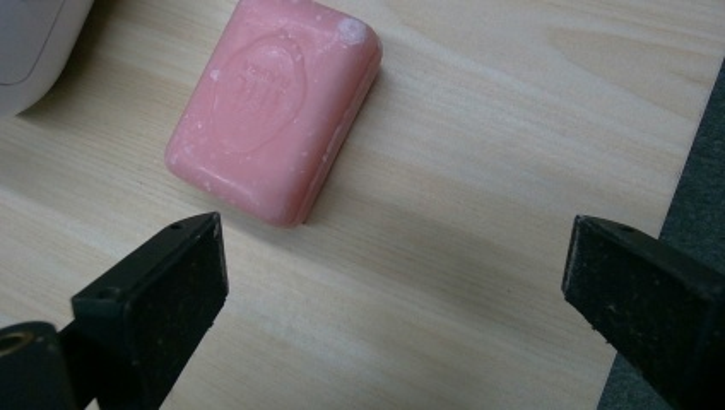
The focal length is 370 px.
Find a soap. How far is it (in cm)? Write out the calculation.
Position in the image: (276, 106)
Endpoints: (205, 67), (344, 136)
Size in pixels = √((344 − 205)² + (136 − 67)²) = 155 px
Physical size ≈ 5.6 cm
Depth = focal length × physical size ÷ size in pixels = 370 × 5.6 ÷ 155 = 13.4 cm
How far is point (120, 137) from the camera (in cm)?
16.9
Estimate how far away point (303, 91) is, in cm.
12.6
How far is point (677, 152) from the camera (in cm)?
13.2
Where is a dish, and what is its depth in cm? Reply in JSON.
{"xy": [35, 41], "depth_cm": 14.2}
